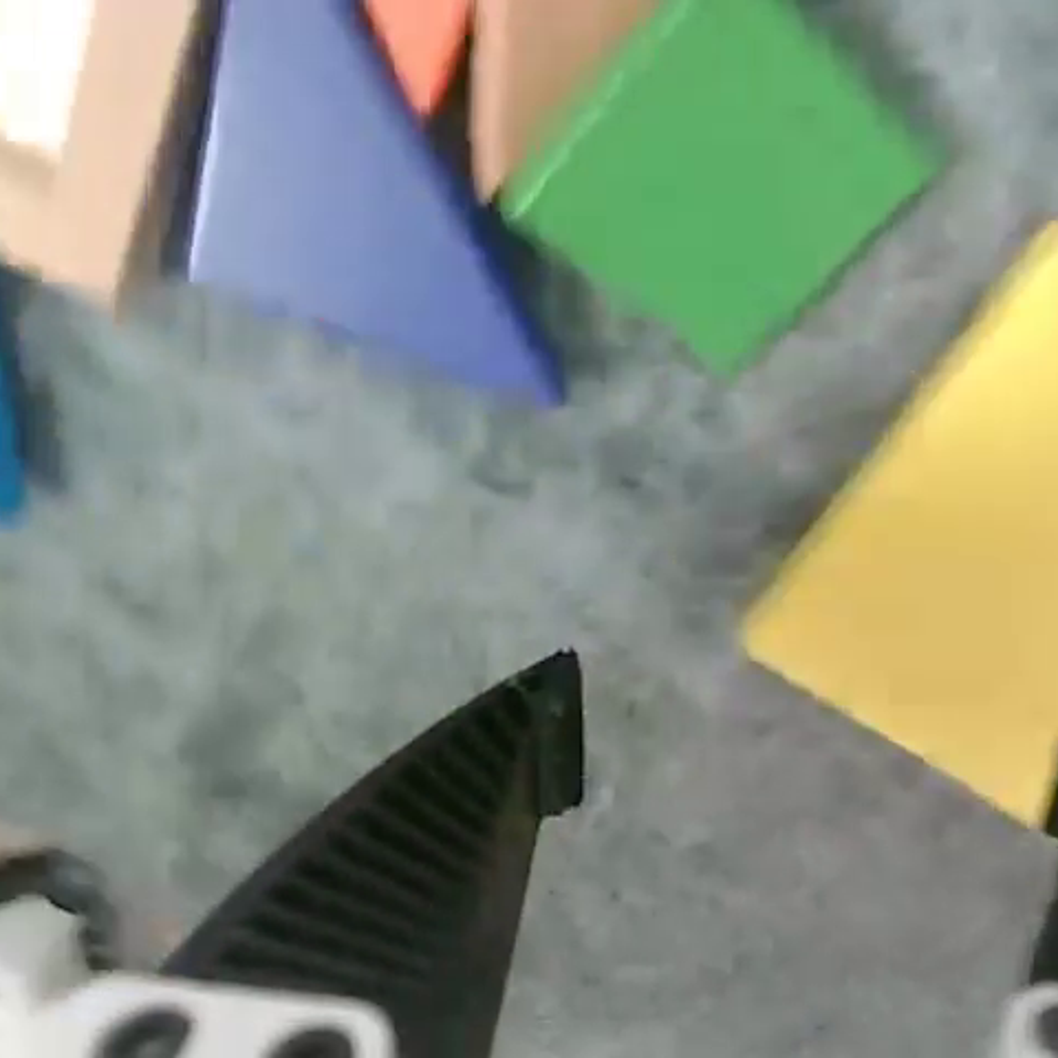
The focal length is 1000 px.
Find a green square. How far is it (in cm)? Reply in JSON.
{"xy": [721, 170], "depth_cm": 10.8}
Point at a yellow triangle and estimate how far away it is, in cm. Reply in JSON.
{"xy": [937, 607], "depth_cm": 13.5}
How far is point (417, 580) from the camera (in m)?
0.145
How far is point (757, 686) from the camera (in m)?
0.151
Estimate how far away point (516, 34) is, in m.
0.106
